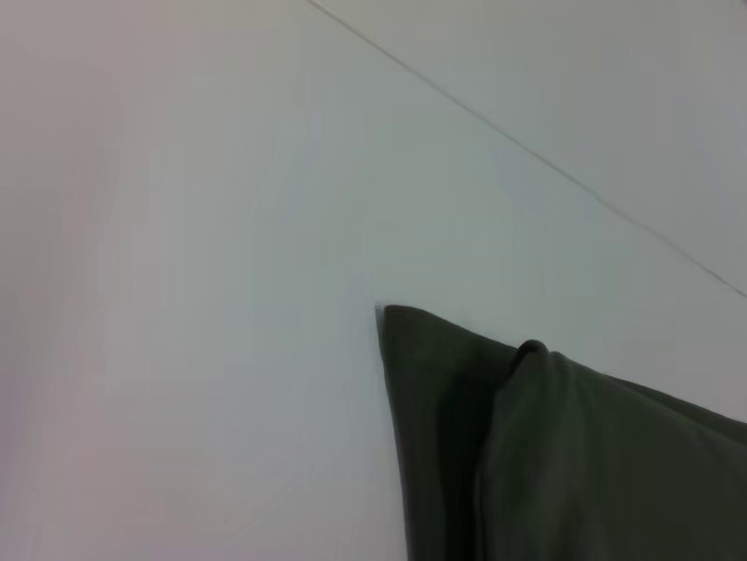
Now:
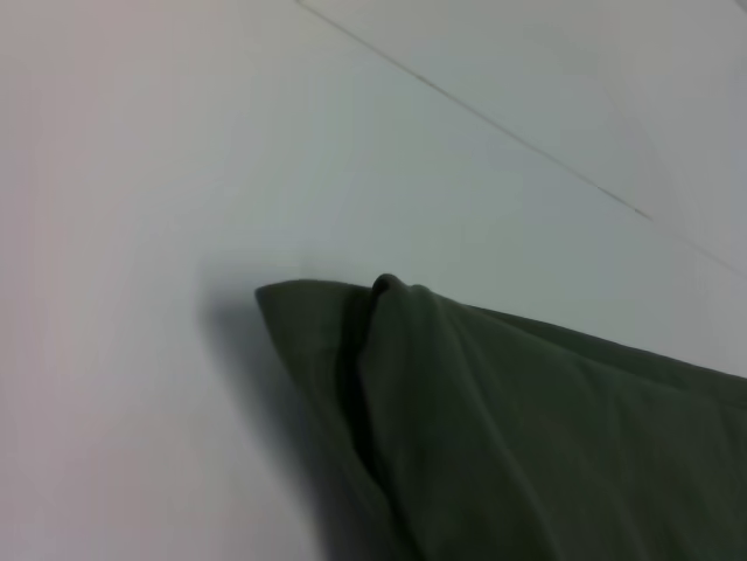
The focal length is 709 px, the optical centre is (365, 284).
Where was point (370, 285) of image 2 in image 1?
[514, 349]
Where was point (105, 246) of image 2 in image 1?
[321, 305]
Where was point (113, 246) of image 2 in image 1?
[326, 305]
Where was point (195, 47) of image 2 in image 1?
[376, 139]
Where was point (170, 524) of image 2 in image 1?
[376, 539]
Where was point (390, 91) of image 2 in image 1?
[524, 175]
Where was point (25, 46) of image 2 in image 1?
[260, 139]
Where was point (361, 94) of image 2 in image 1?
[501, 178]
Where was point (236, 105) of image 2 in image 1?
[407, 188]
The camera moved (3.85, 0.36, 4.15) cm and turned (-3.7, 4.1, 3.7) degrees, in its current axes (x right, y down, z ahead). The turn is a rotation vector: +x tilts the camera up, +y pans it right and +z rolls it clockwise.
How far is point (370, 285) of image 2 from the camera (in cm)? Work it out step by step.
Match in image 1: (514, 349)
Lens distortion: small
Corrected for the turn = (514, 349) rotated by (3.7, -4.1, -3.7) degrees = (464, 295)
Disparity in x = 464 - 370 = 94 px
Pixels from centre = 464 - 365 = 99 px
Depth = (focal length × move right - pixels from centre × move ahead) / disparity = (709 × 3.85 - 99 × 4.15) / 94 = (2729.65 - 410.85) / 94 = 2318.8 / 94 = 24.7 cm
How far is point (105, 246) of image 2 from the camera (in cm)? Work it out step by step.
Match in image 1: (321, 305)
Lens distortion: small
Corrected for the turn = (321, 305) rotated by (3.7, -4.1, -3.7) degrees = (270, 264)
Disparity in x = 270 - 105 = 165 px
Pixels from centre = 270 - 365 = -95 px
Depth = (focal length × move right - pixels from centre × move ahead) / disparity = (709 × 3.85 - (-95) × 4.15) / 165 = (2729.65 - (-394.25)) / 165 = 3123.9 / 165 = 18.9 cm
